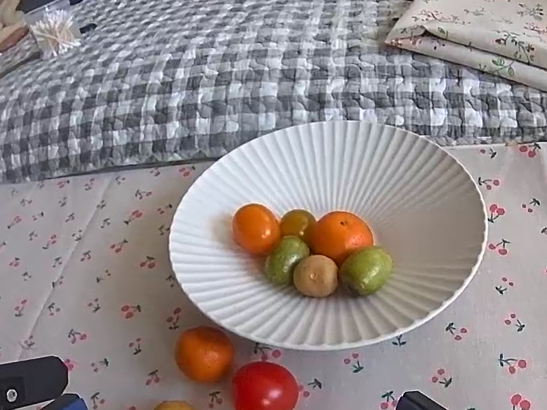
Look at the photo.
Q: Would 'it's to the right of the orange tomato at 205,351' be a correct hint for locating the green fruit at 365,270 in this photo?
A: yes
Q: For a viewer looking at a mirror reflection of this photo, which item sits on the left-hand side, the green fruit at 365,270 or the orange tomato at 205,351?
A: the green fruit
